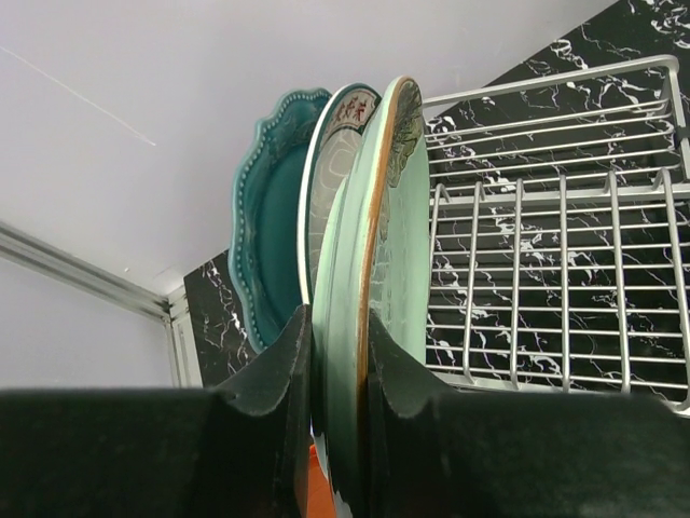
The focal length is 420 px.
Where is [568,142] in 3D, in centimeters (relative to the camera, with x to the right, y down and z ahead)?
(29.8, -16.1, 55.9)

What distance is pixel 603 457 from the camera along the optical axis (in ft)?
0.101

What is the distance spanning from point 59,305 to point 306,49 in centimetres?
48.0

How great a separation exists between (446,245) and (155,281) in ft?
1.635

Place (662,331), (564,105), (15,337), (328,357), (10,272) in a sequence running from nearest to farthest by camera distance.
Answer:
(328,357) < (662,331) < (15,337) < (10,272) < (564,105)

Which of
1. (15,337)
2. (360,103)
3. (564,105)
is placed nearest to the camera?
(360,103)

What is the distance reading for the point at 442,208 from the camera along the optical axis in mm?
594

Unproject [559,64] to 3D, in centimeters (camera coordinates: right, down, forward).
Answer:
(31.8, -29.8, 62.3)

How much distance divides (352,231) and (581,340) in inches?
17.13

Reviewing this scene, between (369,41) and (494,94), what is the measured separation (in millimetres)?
201

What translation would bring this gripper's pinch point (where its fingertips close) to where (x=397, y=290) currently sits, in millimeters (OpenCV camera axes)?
(30, -4, 81)

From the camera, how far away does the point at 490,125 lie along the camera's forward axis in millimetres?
625

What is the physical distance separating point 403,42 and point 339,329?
0.551 metres

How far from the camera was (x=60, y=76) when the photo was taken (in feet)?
1.429

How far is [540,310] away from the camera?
0.483 metres

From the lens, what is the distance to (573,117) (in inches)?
22.34

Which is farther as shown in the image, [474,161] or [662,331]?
[474,161]

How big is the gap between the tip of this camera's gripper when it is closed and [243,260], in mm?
87

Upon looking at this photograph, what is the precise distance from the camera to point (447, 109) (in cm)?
67.2

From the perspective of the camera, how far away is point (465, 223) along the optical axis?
57.2cm

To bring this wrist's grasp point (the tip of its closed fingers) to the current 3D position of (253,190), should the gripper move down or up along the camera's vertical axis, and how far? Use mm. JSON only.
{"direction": "up", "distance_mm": 58}

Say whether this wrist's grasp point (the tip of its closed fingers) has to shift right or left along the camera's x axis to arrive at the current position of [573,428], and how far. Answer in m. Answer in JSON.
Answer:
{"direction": "right", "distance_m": 0.019}

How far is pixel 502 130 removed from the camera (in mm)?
612

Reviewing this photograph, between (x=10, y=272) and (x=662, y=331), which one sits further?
(x=10, y=272)

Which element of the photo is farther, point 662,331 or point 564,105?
point 564,105

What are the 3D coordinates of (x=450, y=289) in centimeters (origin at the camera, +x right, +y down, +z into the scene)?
(13.3, 3.4, 53.9)

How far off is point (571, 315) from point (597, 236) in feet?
0.340
